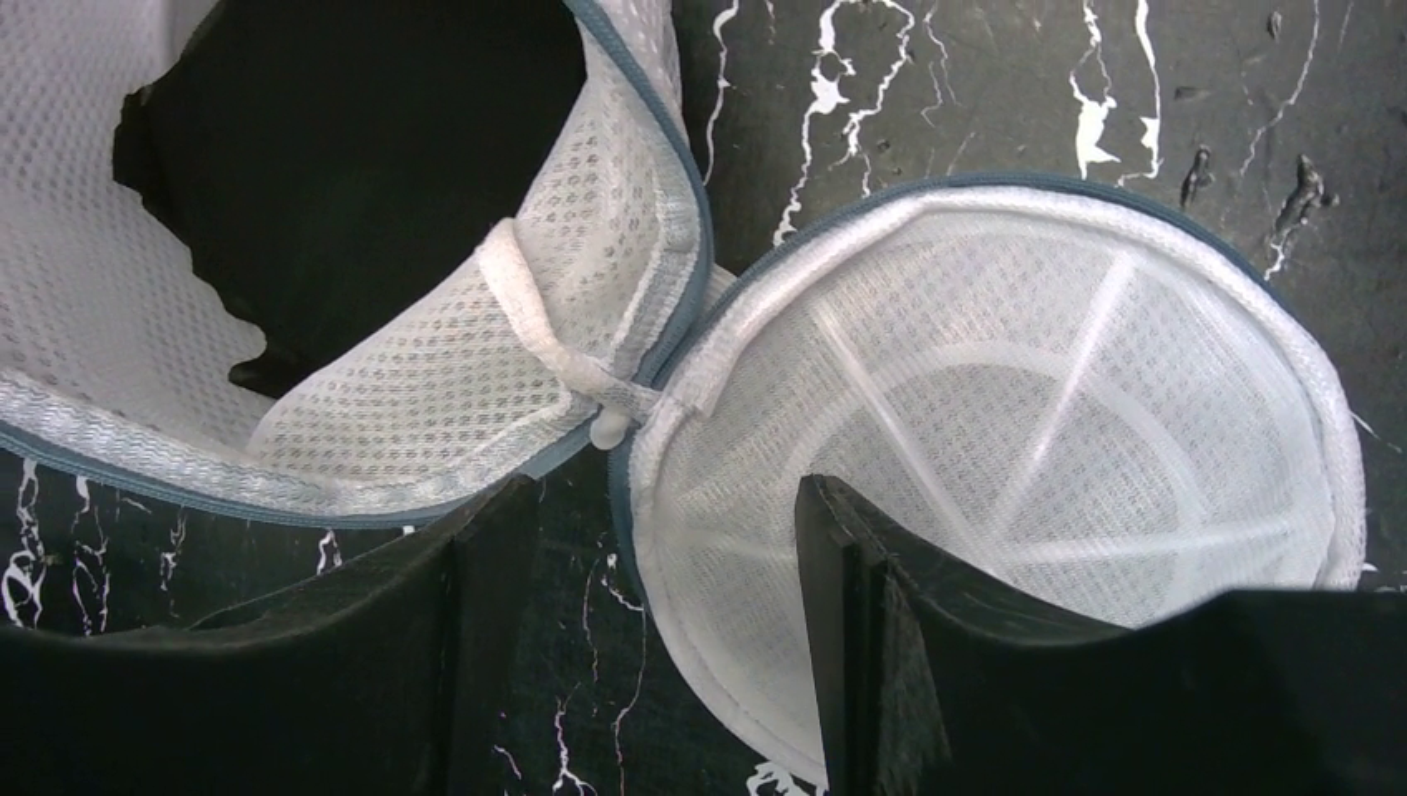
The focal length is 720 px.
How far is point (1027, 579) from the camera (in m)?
0.156
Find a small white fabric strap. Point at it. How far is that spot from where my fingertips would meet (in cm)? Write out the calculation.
Where the fingertips would meet: at (664, 488), depth ≈ 14.9 cm
Small white fabric strap: at (628, 398), depth ≈ 15.8 cm
Forward = object depth − fingertip depth = 15.8 − 14.9 = 0.9 cm
Right of the fingertips ≈ -0.8 cm
Down from the fingertips ≈ -1.9 cm
Total distance = √(forward² + right² + down²) = √(0.9² + (-0.8)² + (-1.9)²) = 2.2 cm
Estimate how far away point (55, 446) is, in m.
0.131
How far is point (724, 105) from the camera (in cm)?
19.7
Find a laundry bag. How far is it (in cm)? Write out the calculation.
Pixel: (1004, 349)
Edges: (634, 569), (1295, 322)
Apparent size = √((1295 − 634)² + (569 − 322)²) = 706 px
Actual size ≈ 14.7 cm
Depth = focal length × actual size ÷ apparent size = 720 × 14.7 ÷ 706 = 15.0 cm
